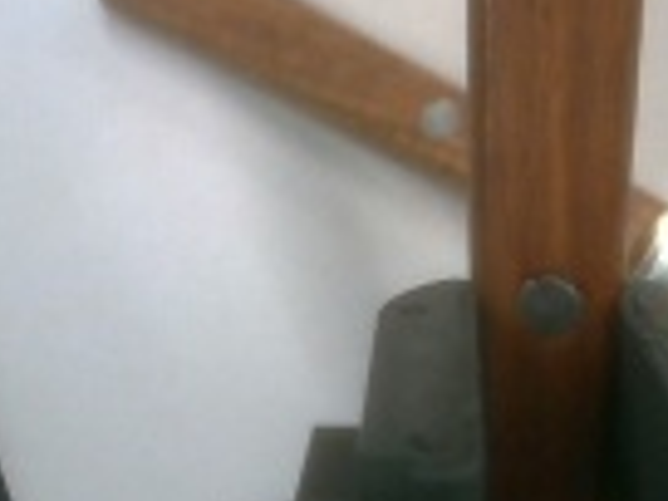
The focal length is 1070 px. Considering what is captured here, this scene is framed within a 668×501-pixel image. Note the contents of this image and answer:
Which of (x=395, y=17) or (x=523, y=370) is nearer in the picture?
(x=523, y=370)

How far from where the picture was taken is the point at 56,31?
189 mm

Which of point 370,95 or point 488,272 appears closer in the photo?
point 488,272

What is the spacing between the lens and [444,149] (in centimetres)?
17.2

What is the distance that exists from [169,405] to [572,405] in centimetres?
9.7

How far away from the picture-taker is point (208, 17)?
18.3 cm

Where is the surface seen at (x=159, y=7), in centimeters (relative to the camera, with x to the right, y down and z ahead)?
(-2.8, -4.0, 18.4)

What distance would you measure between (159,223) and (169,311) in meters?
0.015

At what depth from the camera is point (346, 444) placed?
84 millimetres

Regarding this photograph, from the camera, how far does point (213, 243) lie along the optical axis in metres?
0.177

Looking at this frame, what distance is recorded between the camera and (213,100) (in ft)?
0.600

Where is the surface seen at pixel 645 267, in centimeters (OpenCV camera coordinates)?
(5.0, 0.3, 16.7)

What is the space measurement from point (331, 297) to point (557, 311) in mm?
90

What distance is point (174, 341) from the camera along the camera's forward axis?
17.4 cm

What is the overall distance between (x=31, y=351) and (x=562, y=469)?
0.364 feet

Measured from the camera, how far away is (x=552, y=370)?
8.6 centimetres

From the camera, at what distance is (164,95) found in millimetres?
184

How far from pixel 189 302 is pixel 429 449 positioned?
108 mm

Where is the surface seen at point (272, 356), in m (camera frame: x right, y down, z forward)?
(-0.009, 0.017, 0.172)

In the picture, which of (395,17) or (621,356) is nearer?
(621,356)

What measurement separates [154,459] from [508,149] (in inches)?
4.17
